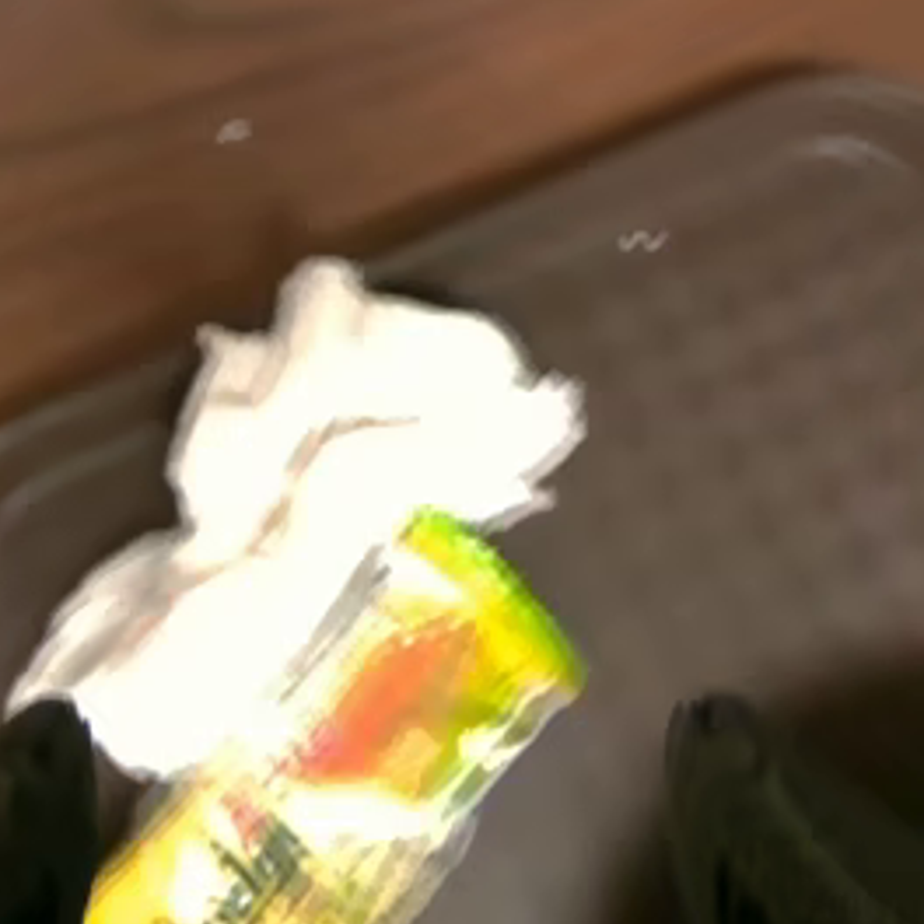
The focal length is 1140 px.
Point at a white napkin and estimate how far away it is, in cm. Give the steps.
Location: (376, 414)
Edges: (191, 764), (432, 309)
Size in pixels = √((432 − 191)² + (764 − 309)²) = 515 px
Physical size ≈ 11.1 cm
Distance = focal length × physical size ÷ size in pixels = 1140 × 11.1 ÷ 515 = 24.6 cm
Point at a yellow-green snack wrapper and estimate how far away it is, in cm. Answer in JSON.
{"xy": [288, 855], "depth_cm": 24.6}
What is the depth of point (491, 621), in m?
0.255
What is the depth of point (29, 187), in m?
0.301
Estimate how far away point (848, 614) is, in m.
0.272
